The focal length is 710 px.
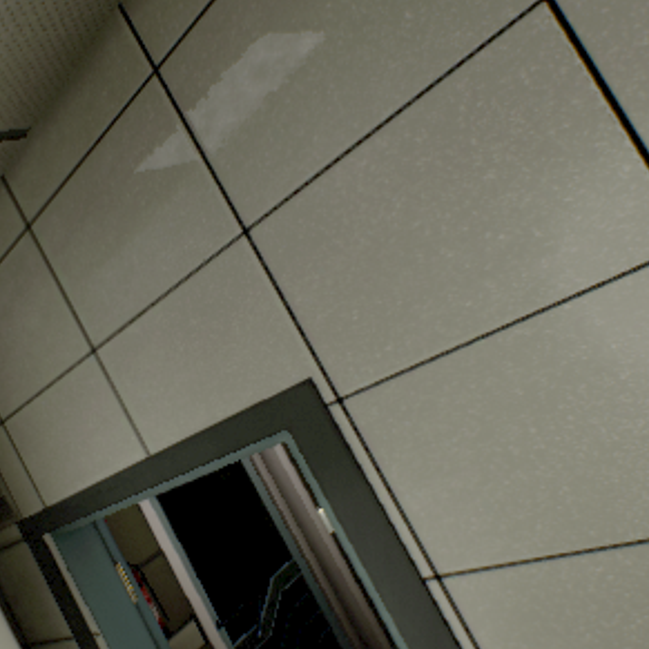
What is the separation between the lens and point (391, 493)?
1.83 m

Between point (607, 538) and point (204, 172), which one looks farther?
point (204, 172)

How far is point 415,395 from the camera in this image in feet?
5.62

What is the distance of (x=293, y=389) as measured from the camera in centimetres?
188

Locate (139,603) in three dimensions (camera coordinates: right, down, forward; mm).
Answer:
(-840, 1263, 3073)

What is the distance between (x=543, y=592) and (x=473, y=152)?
0.96m

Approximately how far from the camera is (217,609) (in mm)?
4478

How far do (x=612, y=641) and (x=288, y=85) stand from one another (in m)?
1.38

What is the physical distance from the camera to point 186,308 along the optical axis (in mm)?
2026

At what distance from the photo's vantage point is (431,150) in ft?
5.04

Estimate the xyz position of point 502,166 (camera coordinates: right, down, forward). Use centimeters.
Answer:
(32, -30, 148)

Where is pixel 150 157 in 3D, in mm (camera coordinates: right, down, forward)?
(-490, -462, 1937)

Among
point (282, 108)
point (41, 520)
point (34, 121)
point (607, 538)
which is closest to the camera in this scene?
point (607, 538)

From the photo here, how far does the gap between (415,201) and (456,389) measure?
1.37 ft

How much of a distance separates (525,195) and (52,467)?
2043 millimetres

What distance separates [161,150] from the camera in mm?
1909

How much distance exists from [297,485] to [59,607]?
7.97ft

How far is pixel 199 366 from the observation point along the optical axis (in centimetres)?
206

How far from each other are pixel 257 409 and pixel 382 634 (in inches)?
151

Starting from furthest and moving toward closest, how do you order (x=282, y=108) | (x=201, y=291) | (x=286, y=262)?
(x=201, y=291), (x=286, y=262), (x=282, y=108)

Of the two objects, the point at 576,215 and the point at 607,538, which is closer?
the point at 576,215

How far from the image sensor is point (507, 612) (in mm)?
1748

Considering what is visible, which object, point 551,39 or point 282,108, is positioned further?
point 282,108
